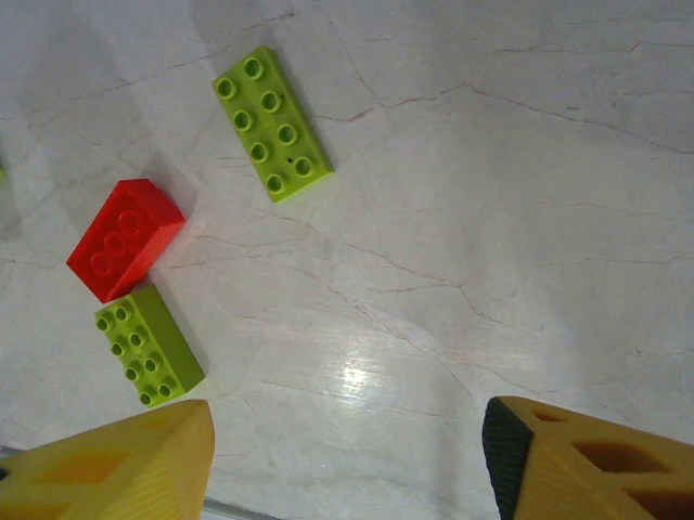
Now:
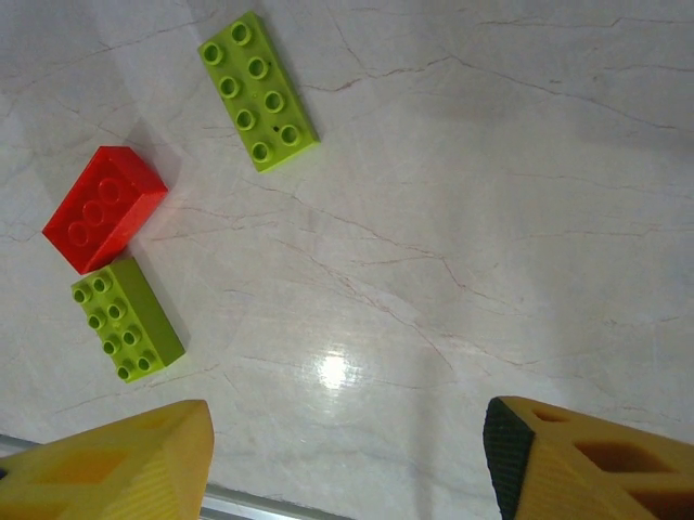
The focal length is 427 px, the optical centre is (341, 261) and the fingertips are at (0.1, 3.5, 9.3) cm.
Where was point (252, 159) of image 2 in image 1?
[266, 190]
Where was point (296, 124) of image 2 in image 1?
[310, 155]
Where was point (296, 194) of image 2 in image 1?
[311, 223]
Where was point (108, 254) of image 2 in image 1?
[129, 282]
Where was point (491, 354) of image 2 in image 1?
[511, 382]
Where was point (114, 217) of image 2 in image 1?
[134, 248]
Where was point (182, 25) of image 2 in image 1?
[197, 59]
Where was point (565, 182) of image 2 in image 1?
[584, 209]
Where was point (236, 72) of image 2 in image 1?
[250, 105]
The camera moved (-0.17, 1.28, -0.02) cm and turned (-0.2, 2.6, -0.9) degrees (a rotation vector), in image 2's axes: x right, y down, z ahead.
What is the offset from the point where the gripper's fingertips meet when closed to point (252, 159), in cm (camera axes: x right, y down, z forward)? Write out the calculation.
Match in image 1: (266, 190)
Lens distortion: small
Without the rotation = (266, 190) rotated by (0.2, -2.6, 0.9) degrees = (247, 186)
Disparity in y = 186 - 159 = 27 px
Pixels from centre = 186 - 261 = -75 px
Depth = (focal length * move down - pixels from centre * move ahead) / disparity = (427 * 1.28 - (-75) * (-0.02)) / 27 = (546.56 - 1.5) / 27 = 545.06 / 27 = 20.2 cm
Right of the camera = (x - centre x) * depth / focal length = (252 - 341) * 20.2 / 427 = -4.2 cm
Down from the camera = (y - centre y) * depth / focal length = (159 - 261) * 20.2 / 427 = -4.8 cm
Offset = (right, down, depth) - fingertips = (-4.2, -4.8, 20.2) - (0.1, 3.5, 9.3) = (-4.3, -8.3, 10.9) cm
Between the fingers? no
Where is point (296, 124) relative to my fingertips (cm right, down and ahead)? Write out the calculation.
Match in image 1: (310, 155)
Lens distortion: small
Without the rotation = (310, 155) rotated by (0.2, -2.6, 0.9) degrees = (292, 152)
Disparity in y = 152 - 124 = 28 px
Pixels from centre = 152 - 261 = -109 px
Depth = (focal length * move down - pixels from centre * move ahead) / disparity = (427 * 1.28 - (-109) * (-0.02)) / 28 = (546.56 - 2.18) / 28 = 544.38 / 28 = 19.4 cm
Right of the camera = (x - centre x) * depth / focal length = (296 - 341) * 19.4 / 427 = -2.0 cm
Down from the camera = (y - centre y) * depth / focal length = (124 - 261) * 19.4 / 427 = -6.2 cm
Offset = (right, down, depth) - fingertips = (-2.0, -6.2, 19.4) - (0.1, 3.5, 9.3) = (-2.1, -9.7, 10.1) cm
Between the fingers? no
